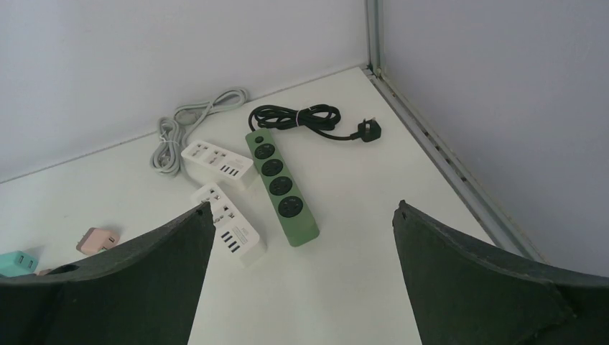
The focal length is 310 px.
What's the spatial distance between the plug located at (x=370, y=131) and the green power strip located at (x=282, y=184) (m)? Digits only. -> 0.181
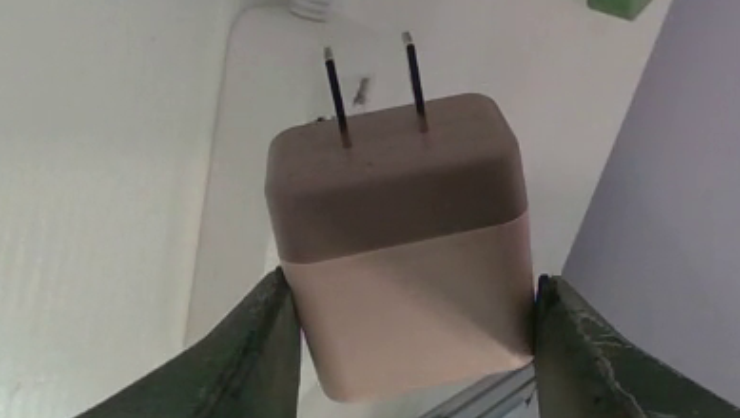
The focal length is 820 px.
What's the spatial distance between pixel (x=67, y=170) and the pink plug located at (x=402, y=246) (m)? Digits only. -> 0.142
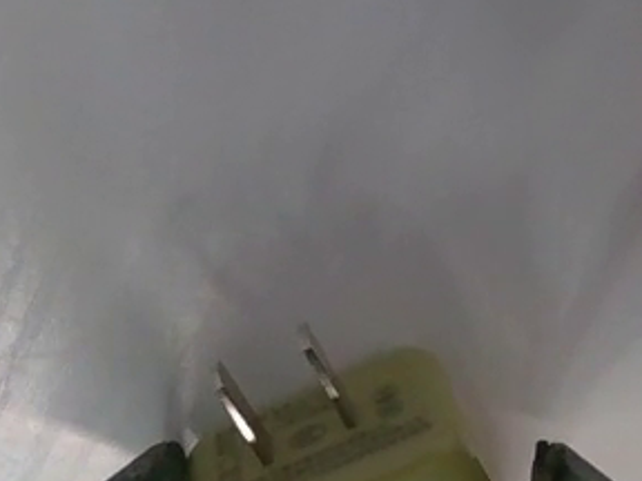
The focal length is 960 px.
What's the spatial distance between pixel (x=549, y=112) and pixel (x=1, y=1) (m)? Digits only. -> 0.071
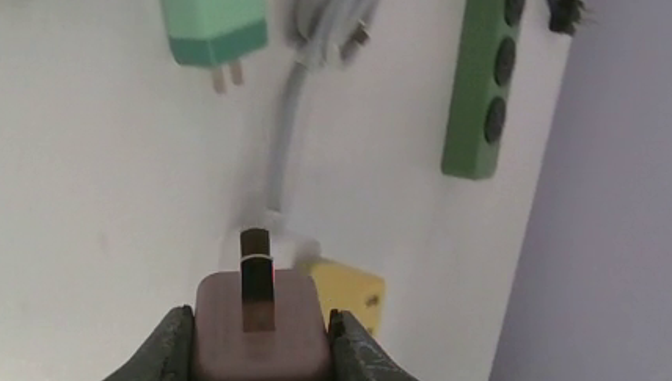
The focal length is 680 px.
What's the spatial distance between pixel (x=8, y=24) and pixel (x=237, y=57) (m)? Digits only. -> 0.099
